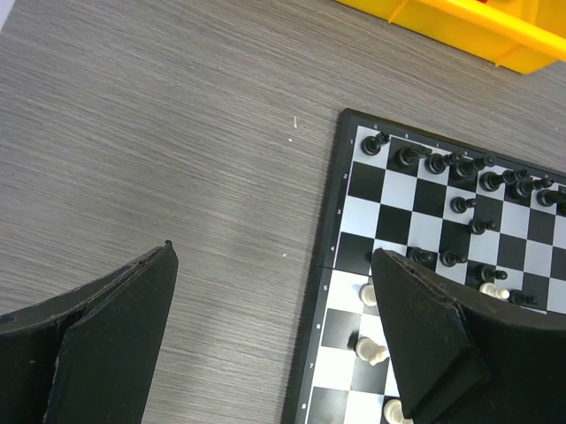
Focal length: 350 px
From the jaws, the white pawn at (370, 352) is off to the right as seen in the photo.
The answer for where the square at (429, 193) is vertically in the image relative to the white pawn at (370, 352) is up.
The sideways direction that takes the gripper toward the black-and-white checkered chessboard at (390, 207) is right.
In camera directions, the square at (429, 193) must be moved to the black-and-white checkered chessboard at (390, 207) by 38 mm left, 12 mm down and 9 mm back.
